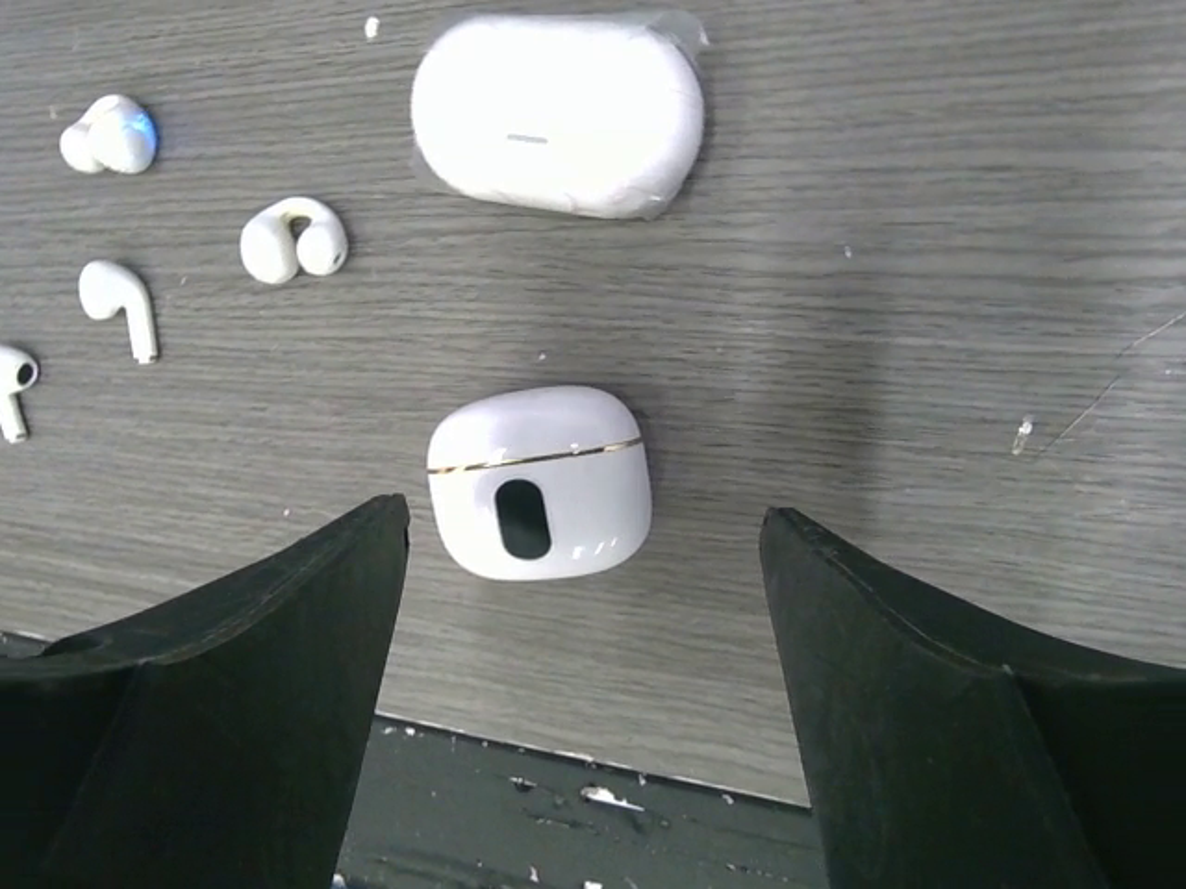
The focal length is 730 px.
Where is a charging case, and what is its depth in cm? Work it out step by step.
Pixel: (538, 471)
Edge pixels: (431, 500), (646, 469)
Apparent size = sqrt((646 - 431)**2 + (500 - 469)**2) = 217 px
Real size ~ 5.1 cm
Depth = focal length * real size / apparent size = 730 * 5.1 / 217 = 17.2 cm
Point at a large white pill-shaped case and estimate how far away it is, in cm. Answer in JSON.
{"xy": [545, 112], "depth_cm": 15.1}
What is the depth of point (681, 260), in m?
0.169
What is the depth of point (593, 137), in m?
0.149
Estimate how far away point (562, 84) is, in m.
0.149
